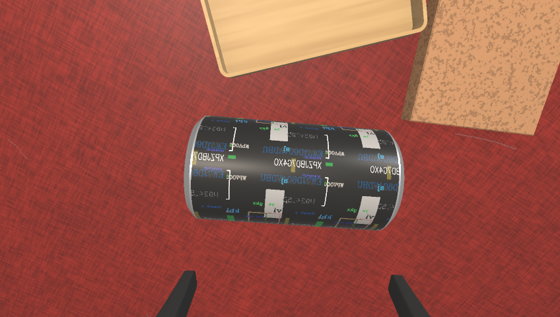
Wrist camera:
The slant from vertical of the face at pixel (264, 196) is 84 deg.
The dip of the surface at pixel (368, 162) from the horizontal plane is 35 deg.
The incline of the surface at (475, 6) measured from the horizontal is 0 deg.
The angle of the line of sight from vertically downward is 15 deg.
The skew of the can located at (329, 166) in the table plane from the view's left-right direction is 5 deg.
